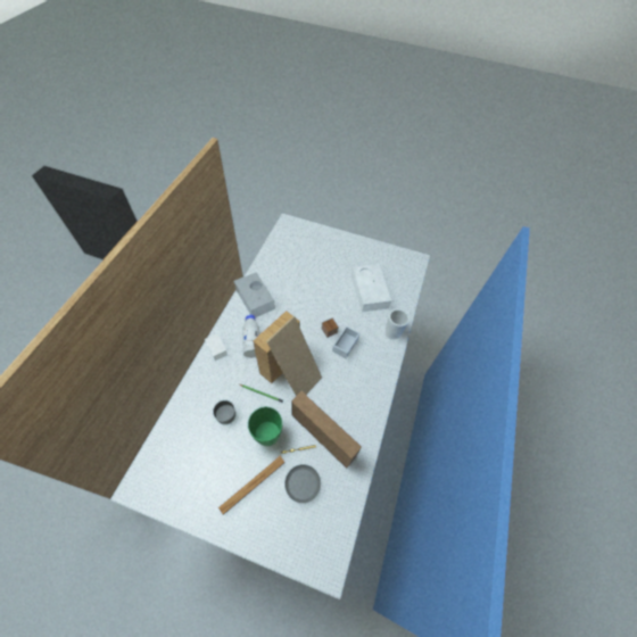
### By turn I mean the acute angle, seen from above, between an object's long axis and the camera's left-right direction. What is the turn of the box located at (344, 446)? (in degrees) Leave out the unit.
43

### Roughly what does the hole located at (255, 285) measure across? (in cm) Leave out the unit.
3.9

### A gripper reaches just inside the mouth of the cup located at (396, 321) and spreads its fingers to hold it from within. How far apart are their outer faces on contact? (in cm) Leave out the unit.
5.2

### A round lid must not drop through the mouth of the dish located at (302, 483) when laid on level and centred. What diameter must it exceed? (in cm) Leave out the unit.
8.6

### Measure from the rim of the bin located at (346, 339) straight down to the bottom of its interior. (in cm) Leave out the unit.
3.4

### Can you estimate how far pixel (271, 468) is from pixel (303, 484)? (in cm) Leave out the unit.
8.7

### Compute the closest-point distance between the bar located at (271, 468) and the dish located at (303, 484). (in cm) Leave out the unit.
2.2

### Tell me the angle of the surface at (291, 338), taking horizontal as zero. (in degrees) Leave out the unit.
65

